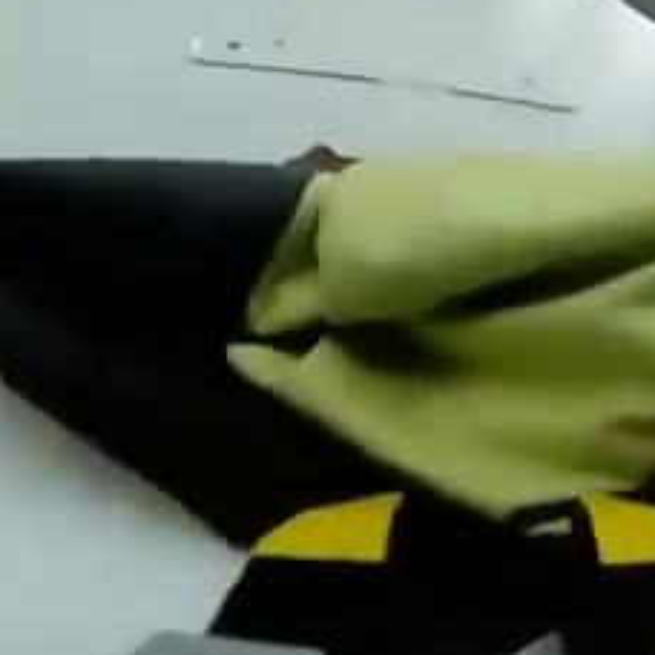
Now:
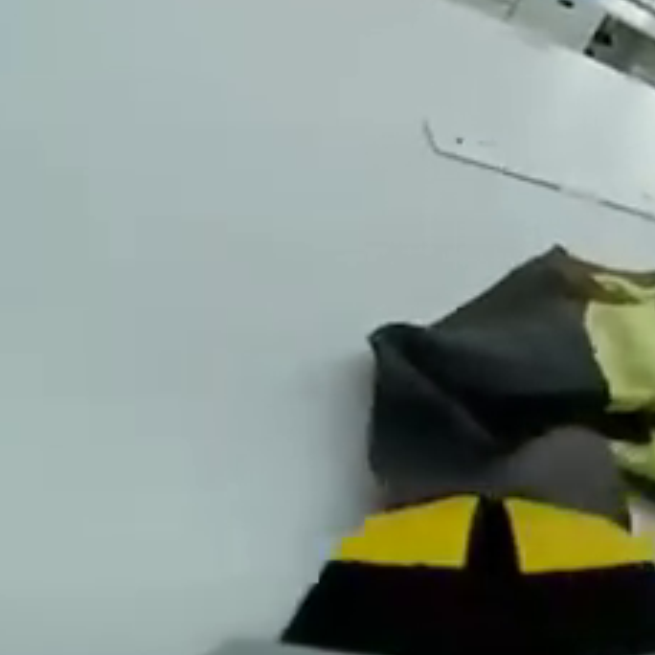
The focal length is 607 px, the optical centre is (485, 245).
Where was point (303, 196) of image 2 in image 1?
out of view
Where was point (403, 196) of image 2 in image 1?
[114, 121]
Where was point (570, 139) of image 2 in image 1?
[421, 29]
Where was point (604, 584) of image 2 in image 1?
on the gripper
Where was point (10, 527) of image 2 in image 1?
out of view
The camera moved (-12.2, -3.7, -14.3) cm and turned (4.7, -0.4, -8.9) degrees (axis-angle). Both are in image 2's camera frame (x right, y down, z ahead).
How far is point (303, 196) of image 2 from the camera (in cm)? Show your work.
In image 1: out of view, so can't triangulate
Depth by eye ≈ 35.9 cm
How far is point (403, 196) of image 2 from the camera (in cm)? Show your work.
In image 1: (114, 121)
Lens distortion: too large to triangulate
Depth by eye ≈ 41.5 cm
